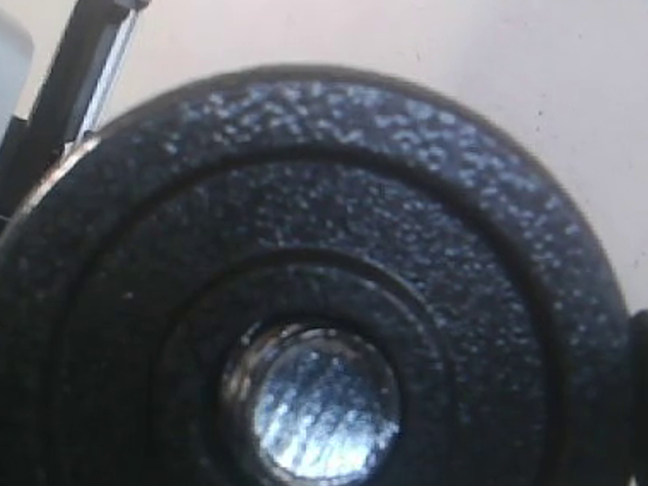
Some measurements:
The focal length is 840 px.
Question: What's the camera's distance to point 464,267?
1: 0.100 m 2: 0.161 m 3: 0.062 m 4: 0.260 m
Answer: 1

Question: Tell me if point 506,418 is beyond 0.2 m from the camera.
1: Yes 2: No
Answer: 2

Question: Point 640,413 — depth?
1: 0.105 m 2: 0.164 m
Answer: 1

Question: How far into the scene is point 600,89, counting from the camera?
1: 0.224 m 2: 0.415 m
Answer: 1

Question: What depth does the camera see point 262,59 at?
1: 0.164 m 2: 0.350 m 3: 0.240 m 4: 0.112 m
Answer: 2

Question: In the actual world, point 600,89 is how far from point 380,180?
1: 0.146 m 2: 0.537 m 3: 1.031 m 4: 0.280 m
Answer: 1

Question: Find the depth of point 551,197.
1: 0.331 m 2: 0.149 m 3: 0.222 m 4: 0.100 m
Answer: 4

